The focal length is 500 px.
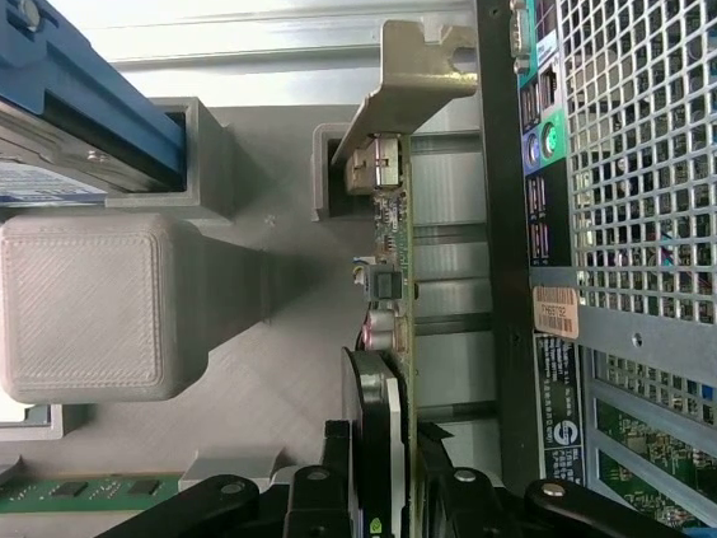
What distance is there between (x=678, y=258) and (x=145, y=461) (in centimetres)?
21.1

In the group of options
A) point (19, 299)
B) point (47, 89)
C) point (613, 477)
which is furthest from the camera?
point (613, 477)

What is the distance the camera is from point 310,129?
0.710 feet

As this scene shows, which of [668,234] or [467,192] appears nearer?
[668,234]

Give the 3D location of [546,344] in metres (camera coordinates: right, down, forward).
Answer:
(0.077, 0.031, 0.203)

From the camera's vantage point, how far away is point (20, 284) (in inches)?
2.89

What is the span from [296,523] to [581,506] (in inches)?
2.10

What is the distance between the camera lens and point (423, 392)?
8.74 inches

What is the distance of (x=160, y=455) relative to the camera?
21.3cm

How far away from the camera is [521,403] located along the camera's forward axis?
8.08 inches

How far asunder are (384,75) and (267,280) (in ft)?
0.44

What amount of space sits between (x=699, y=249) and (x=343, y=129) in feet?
0.38

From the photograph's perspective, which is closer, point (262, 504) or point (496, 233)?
point (262, 504)

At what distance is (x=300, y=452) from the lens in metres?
0.21

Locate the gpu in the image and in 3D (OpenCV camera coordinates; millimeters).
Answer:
(376, 403), at (5, 37, 136)

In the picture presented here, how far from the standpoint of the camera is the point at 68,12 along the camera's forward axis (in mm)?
219

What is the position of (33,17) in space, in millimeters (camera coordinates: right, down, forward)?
(-59, -46, 91)

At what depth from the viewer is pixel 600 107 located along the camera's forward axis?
14.3cm
